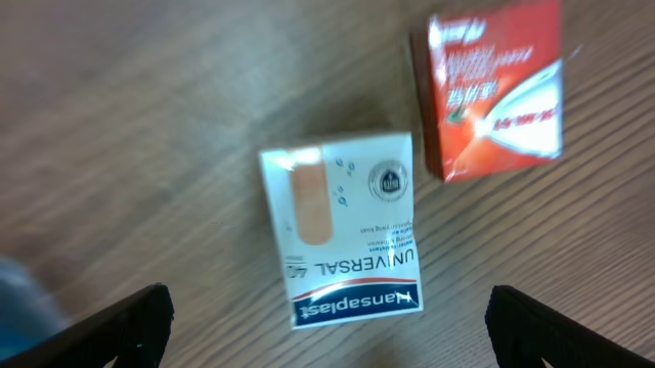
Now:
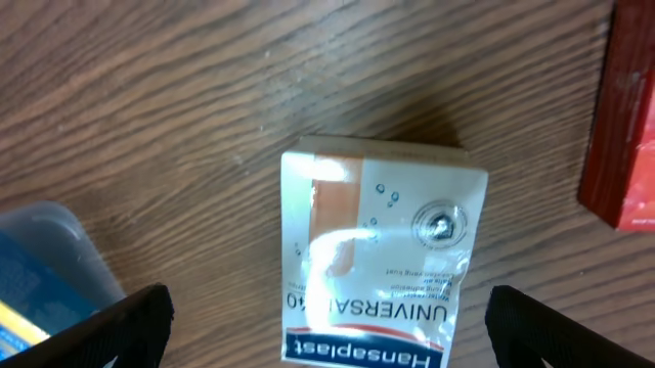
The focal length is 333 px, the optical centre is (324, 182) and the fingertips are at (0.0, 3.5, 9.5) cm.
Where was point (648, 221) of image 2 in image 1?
[455, 173]
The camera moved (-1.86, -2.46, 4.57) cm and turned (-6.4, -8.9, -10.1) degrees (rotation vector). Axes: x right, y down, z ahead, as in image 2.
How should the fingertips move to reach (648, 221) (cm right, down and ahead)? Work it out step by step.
Match in image 1: (455, 173)
Lens distortion: small
Without the rotation = (455, 173) rotated by (6.4, 8.9, 10.1) degrees = (523, 163)
Shift in x = 523 - 648 = -125 px
Pixels from centre = 523 - 324 = 199 px
Depth = (focal length * move right - pixels from centre * move ahead) / shift = (333 * (-1.86) - 199 * 4.57) / (-125) = (-619.38 - 909.43) / (-125) = -1528.81 / (-125) = 12.2 cm
Right of the camera = (x - centre x) * depth / focal length = (648 - 324) * 12.2 / 333 = 11.9 cm
Down from the camera = (y - centre y) * depth / focal length = (221 - 182) * 12.2 / 333 = 1.4 cm
Offset = (right, down, depth) - fingertips = (11.9, 1.4, 12.2) - (0.0, 3.5, 9.5) = (11.9, -2.1, 2.7) cm
Between the fingers? no
